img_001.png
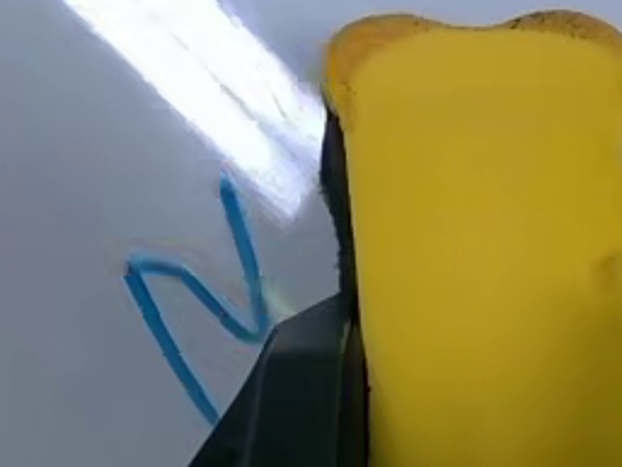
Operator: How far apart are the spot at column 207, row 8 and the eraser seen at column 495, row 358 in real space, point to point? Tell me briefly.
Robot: Roughly 77 mm in a straight line.
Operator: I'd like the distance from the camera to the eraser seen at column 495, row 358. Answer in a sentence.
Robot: I'd estimate 87 mm.
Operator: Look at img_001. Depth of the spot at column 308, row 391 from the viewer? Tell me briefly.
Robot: Roughly 78 mm from the viewpoint.
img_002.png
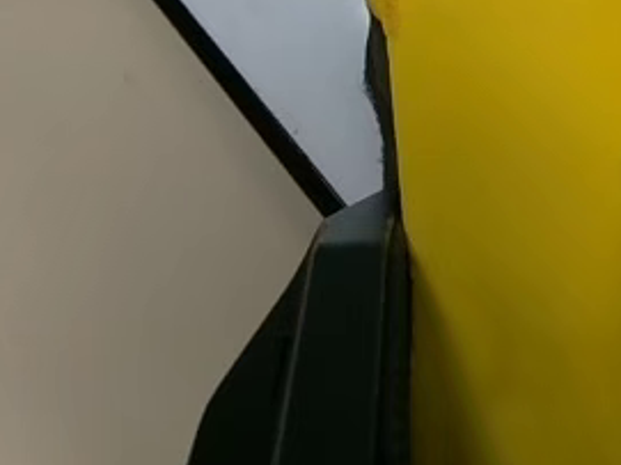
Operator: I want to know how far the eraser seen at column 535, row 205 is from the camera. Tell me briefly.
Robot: Approximately 86 mm.
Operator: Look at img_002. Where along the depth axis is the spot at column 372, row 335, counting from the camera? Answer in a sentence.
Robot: The spot at column 372, row 335 sits about 72 mm away.
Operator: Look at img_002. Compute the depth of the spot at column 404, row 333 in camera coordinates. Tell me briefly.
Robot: Roughly 79 mm from the viewpoint.
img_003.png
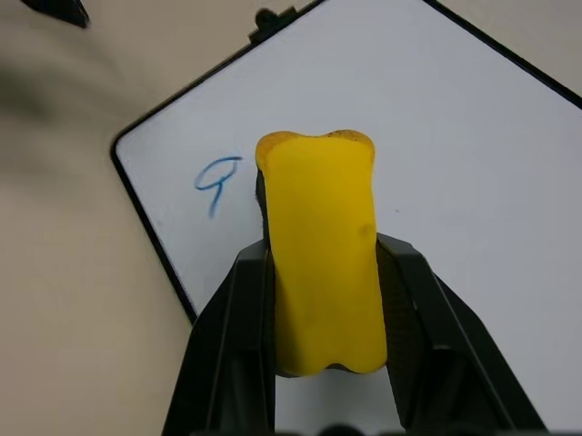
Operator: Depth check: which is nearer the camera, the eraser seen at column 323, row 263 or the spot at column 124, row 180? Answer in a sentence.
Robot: The eraser seen at column 323, row 263 is closer to the camera.
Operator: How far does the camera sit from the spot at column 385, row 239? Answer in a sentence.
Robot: It's about 95 mm away.
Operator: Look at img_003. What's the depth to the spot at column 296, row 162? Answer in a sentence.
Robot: The depth is 95 mm.
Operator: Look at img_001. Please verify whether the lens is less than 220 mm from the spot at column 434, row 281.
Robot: yes
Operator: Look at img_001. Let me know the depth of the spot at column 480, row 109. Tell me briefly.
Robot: Somewhere near 98 mm.
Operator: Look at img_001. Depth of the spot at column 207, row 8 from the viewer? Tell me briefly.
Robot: Somewhere near 141 mm.
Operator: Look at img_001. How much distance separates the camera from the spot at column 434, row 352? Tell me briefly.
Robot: Roughly 87 mm.
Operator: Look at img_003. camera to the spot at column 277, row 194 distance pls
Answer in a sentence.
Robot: That's 93 mm.
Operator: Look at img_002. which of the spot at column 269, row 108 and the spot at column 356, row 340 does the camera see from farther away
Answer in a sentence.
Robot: It would be the spot at column 269, row 108.
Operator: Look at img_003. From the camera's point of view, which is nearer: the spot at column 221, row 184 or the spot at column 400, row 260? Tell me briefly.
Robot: the spot at column 400, row 260
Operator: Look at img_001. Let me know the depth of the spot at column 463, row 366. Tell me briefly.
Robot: Approximately 87 mm.
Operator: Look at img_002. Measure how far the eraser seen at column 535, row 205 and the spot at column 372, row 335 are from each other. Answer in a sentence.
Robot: It's about 24 mm.
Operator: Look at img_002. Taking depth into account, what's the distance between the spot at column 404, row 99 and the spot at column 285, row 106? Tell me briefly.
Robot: Estimated: 96 mm.
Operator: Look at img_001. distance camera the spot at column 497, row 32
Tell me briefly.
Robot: 102 mm or so.
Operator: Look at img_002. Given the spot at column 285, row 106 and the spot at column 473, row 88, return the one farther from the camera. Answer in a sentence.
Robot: My answer is the spot at column 285, row 106.
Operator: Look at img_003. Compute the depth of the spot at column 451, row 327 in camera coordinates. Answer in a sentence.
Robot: The spot at column 451, row 327 sits about 64 mm away.
